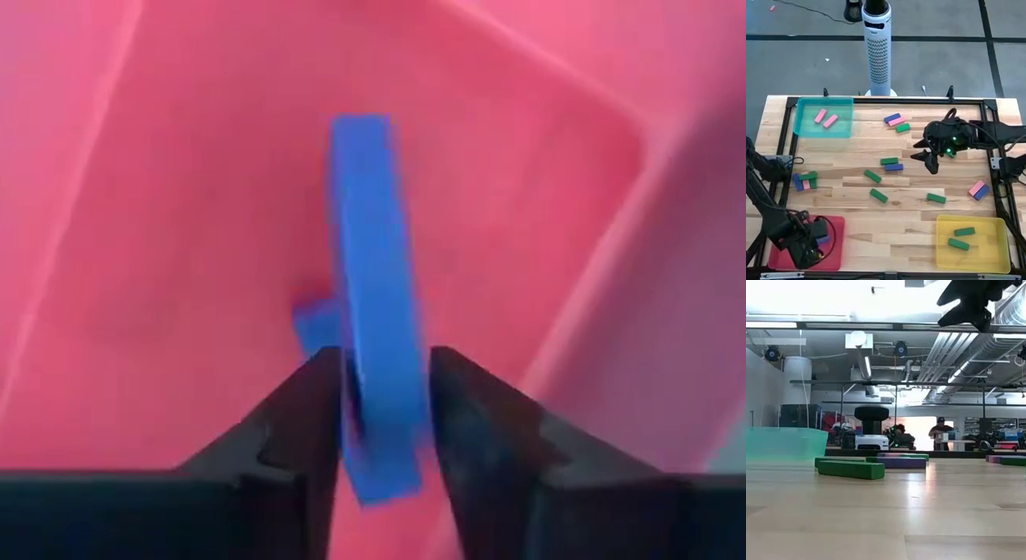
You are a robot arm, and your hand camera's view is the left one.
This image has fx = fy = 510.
Which vertical way does the arm shift, in its camera's picture, to aim straight at the red tray at (78, 234)?
Up

Horizontal alignment with the red tray at (78, 234) requires moving which way, left or right?
Left

how far is the small flat blue block at (371, 296) away from the gripper tips
0.024 m

